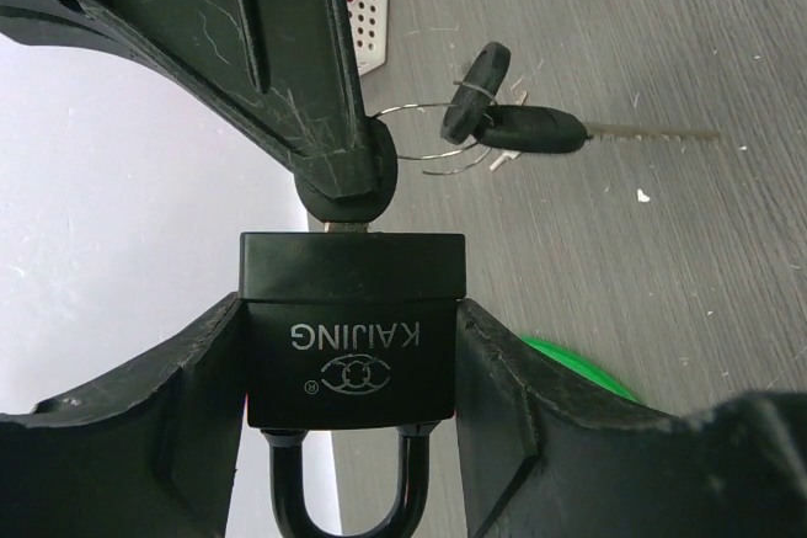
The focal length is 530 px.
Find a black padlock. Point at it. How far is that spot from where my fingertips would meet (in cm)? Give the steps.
Where the fingertips would meet: at (345, 309), depth ~ 14.9 cm
Black padlock: at (352, 294), depth ~ 12.4 cm
Ahead = object depth - fingertip depth = 12.4 - 14.9 = -2.5 cm
Right of the fingertips ~ 0.2 cm
Down from the fingertips ~ -0.6 cm
Straight-line distance = sqrt(ahead**2 + right**2 + down**2) = sqrt((-2.5)**2 + 0.2**2 + (-0.6)**2) = 2.6 cm
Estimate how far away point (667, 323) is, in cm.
32.9
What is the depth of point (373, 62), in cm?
62.6
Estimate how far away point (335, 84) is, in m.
0.13
